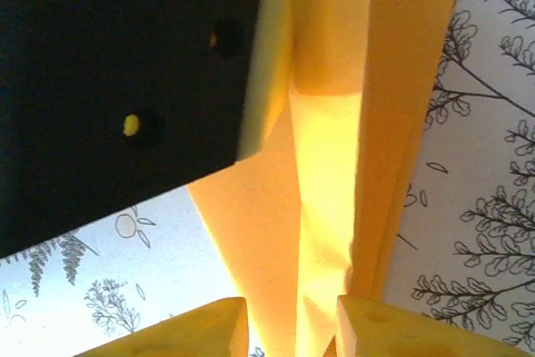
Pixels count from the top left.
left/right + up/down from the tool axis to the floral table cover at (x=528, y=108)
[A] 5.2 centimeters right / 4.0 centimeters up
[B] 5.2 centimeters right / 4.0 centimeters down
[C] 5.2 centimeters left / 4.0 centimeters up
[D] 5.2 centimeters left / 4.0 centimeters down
[A]
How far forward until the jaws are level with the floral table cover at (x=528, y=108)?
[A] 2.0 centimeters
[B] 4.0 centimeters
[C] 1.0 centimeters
[A]
